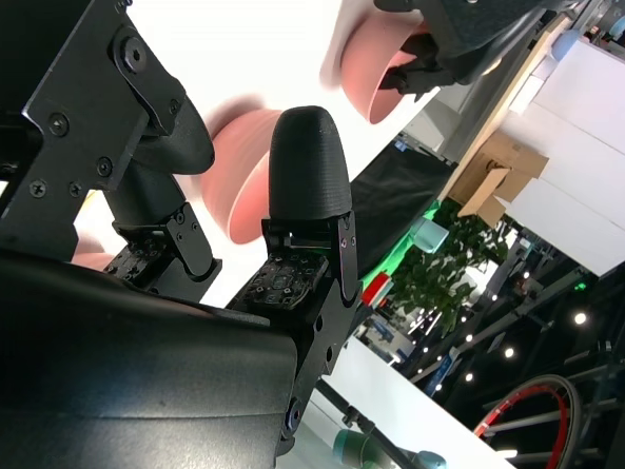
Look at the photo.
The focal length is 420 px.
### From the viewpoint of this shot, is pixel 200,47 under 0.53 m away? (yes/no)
Yes

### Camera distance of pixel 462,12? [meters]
0.30 m

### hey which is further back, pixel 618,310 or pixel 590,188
Pixel 618,310

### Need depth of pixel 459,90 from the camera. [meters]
2.01 m

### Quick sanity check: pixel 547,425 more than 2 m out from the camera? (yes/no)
Yes

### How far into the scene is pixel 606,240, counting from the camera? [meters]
2.10 m

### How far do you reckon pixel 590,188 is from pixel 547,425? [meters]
3.08 m

